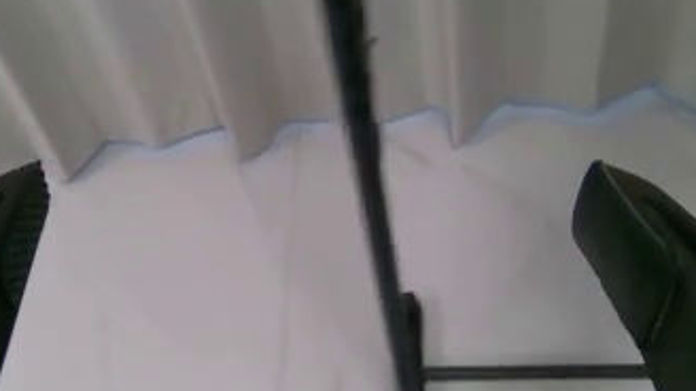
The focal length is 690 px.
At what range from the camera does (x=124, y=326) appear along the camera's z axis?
42.14 inches

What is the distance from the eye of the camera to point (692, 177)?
1.16 metres

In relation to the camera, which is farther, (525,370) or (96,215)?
(96,215)

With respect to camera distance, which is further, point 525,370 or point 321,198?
point 321,198

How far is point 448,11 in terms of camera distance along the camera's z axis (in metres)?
1.13

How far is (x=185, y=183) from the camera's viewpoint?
1.28 m

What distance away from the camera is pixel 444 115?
4.264ft

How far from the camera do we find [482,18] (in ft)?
3.80

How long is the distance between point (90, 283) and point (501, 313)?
675 millimetres

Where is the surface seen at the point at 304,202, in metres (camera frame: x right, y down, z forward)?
(-0.082, 0.014, 1.221)

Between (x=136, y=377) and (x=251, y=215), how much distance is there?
0.35m

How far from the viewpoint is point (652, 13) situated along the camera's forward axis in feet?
3.86

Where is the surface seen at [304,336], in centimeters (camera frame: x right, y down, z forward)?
(-6.9, 21.2, 102.5)

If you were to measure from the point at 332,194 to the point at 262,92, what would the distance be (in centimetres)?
23.3

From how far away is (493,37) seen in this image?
1.19m

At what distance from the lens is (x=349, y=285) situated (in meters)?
1.09

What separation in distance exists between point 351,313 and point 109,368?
38.2cm

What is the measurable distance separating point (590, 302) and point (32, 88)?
0.99 metres

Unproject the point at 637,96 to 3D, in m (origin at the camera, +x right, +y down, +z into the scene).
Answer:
(0.506, -0.174, 1.296)

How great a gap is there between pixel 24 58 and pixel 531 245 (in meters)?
0.91

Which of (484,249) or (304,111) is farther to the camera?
(304,111)
